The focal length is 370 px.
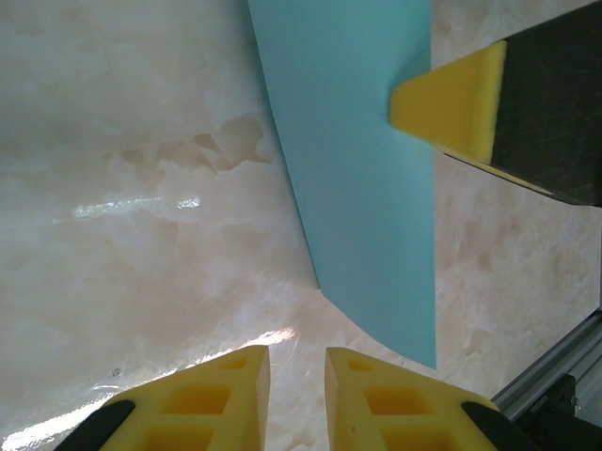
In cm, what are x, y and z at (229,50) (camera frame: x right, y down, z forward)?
(-3.4, -9.4, 19.4)

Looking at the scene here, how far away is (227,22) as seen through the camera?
19.2cm

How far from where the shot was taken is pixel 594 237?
1.752 feet

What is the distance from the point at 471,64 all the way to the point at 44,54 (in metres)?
0.159

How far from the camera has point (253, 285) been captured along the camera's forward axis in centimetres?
21.2

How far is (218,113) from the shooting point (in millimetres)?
193

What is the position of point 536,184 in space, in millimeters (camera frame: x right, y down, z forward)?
(66, -12, 101)

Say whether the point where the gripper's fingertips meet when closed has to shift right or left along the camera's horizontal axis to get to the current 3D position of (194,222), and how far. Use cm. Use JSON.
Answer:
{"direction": "left", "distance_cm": 5.2}

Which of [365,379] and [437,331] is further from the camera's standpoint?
[437,331]

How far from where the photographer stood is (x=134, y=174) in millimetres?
172

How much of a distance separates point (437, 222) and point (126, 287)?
244mm

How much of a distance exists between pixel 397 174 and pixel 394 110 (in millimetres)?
24

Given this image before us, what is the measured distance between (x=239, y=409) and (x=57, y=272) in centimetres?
13.3

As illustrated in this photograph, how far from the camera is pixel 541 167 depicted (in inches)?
3.90

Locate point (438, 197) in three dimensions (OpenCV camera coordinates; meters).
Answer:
(0.120, -0.026, 0.308)

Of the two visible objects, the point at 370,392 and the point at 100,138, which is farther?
the point at 100,138

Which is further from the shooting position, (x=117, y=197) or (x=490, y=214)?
(x=490, y=214)

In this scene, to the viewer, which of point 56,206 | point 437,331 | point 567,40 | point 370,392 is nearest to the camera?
point 370,392

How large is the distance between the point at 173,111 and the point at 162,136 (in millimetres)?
14

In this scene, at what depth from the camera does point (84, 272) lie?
0.163 meters

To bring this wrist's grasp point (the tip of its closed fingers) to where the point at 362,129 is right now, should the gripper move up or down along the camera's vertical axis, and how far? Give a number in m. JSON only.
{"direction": "up", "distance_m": 0.070}

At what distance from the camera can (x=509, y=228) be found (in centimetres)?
38.3

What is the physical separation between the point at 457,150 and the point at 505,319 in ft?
1.186

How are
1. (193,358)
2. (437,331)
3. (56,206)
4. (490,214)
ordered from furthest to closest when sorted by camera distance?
(490,214) → (437,331) → (193,358) → (56,206)

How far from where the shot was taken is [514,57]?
93 mm

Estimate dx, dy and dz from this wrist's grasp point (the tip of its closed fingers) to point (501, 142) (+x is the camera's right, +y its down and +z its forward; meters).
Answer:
(0.055, -0.058, 0.006)

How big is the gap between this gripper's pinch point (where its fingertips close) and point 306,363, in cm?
15.5
